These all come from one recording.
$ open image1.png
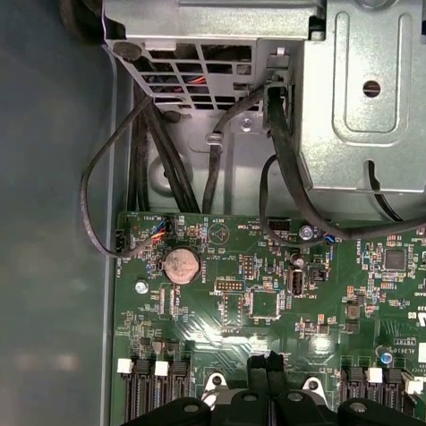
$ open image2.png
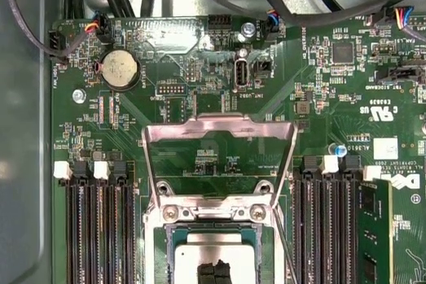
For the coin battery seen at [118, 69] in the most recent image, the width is 2.4 centimetres.
